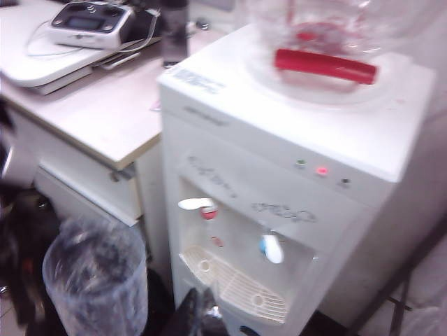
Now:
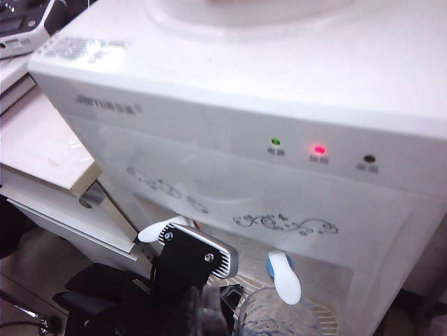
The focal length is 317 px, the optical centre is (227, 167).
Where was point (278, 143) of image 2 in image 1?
[302, 162]
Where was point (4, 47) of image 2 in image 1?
[79, 38]
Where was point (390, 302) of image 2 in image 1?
[331, 281]
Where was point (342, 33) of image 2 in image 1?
[345, 118]
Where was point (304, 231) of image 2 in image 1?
[295, 219]
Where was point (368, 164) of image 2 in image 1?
[344, 183]
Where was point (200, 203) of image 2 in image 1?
[232, 190]
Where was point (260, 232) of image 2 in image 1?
[265, 216]
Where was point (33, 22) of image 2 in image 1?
[110, 27]
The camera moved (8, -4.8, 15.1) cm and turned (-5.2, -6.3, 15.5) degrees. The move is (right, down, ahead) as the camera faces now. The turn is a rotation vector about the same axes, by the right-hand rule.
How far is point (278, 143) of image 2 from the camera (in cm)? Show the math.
Same point in image 1: (302, 162)
Lens distortion: small
Corrected for the turn = (302, 162) rotated by (5.2, 6.3, -15.5) degrees = (332, 107)
Shift in x = 332 - 278 = 54 px
Pixels from centre = 332 - 227 = 105 px
Depth = (focal length * move right - pixels from centre * move ahead) / shift = (317 * 8 - 105 * 15.1) / 54 = (2536 - 1585.5) / 54 = 950.5 / 54 = 17.6 cm
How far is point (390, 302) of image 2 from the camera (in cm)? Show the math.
Same point in image 1: (331, 281)
Lens distortion: small
Corrected for the turn = (331, 281) rotated by (5.2, 6.3, -15.5) degrees = (392, 217)
Shift in y = 217 - 302 = -85 px
Pixels from centre = 217 - 167 = 50 px
Depth = (focal length * move down - pixels from centre * move ahead) / shift = (317 * (-4.8) - 50 * 15.1) / (-85) = (-1521.6 - 755) / (-85) = -2276.6 / (-85) = 26.8 cm
